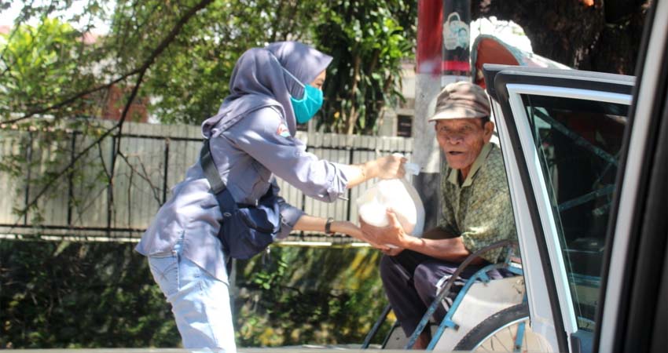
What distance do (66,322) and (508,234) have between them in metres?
5.60

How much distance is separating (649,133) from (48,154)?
313 inches

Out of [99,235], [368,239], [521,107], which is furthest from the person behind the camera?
[99,235]

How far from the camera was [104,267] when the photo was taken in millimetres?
8383

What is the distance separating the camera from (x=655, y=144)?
1.62 metres

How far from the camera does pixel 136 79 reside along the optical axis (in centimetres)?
863

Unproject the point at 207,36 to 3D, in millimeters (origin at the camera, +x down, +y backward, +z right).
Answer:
(-1517, -9047, -1364)

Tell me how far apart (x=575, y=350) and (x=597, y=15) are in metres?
4.40

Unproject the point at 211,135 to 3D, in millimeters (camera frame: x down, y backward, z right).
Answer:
(-173, -3508, -512)

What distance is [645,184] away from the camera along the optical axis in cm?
164

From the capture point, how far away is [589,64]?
6.36 metres

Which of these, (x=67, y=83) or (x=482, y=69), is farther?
(x=67, y=83)

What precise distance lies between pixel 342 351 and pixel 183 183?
3.11 feet

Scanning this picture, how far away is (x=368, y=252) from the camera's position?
29.4 feet

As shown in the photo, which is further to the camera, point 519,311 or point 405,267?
point 405,267

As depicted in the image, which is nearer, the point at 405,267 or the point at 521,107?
the point at 521,107

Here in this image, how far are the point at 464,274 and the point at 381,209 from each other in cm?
49

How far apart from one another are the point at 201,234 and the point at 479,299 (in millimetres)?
1242

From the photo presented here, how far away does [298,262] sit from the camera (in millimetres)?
8828

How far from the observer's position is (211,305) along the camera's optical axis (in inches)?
130

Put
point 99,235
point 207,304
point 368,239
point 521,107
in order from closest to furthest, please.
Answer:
point 521,107 < point 207,304 < point 368,239 < point 99,235

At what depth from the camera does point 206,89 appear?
9250 millimetres

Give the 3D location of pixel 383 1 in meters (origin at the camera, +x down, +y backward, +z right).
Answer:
(-2.04, -9.76, 0.57)
